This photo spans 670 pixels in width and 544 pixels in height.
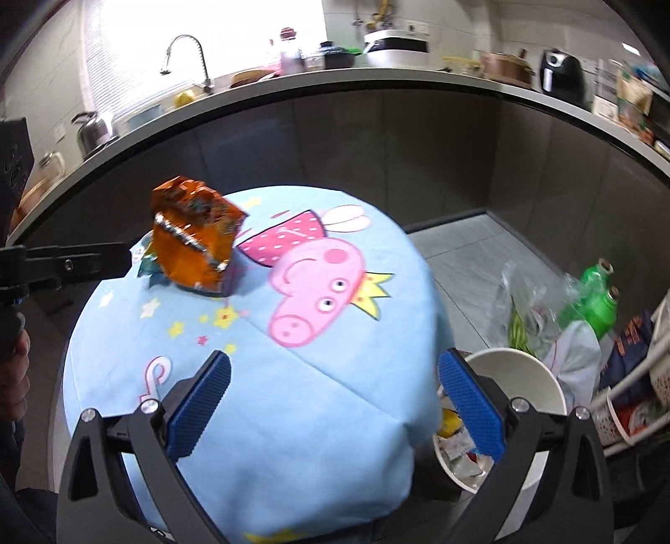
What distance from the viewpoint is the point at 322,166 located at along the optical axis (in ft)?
2.934

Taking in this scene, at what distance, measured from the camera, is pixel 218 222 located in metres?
0.254

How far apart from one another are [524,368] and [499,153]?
1.256m

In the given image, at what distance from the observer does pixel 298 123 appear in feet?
2.485

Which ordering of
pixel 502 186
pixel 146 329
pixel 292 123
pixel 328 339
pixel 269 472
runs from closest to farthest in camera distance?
pixel 269 472 → pixel 328 339 → pixel 146 329 → pixel 292 123 → pixel 502 186

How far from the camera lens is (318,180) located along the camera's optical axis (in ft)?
3.052

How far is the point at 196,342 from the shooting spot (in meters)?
0.236

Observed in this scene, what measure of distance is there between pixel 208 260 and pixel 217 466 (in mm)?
210

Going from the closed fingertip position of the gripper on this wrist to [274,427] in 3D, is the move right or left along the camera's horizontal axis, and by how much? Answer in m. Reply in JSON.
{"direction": "left", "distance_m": 0.049}

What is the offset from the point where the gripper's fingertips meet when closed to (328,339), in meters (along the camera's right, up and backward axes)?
(-0.008, -0.018, -0.095)

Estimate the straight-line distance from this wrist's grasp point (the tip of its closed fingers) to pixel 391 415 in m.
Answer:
0.085

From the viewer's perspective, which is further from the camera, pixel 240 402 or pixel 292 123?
pixel 292 123

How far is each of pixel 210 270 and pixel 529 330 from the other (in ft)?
3.157

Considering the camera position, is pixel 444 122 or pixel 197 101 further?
pixel 444 122

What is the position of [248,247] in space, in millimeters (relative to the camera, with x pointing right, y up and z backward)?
(-122, 44, -344)

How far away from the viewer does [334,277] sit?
28.0cm

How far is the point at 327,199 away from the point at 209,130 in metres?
0.596

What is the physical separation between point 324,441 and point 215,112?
0.899m

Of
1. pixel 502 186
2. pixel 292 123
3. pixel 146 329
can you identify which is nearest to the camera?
pixel 146 329

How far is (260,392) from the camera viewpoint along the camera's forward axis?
0.193m

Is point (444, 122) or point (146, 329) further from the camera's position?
point (444, 122)

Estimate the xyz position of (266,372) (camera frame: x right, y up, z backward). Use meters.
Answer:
(-0.061, -0.082, -0.206)

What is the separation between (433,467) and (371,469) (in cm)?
20.5

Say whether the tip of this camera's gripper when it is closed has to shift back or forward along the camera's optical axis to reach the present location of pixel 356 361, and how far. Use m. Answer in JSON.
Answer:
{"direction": "forward", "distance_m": 0.075}

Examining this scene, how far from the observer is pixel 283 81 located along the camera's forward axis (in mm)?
642

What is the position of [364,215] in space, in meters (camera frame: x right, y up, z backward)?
(0.041, 0.090, -0.362)

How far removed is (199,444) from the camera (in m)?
0.157
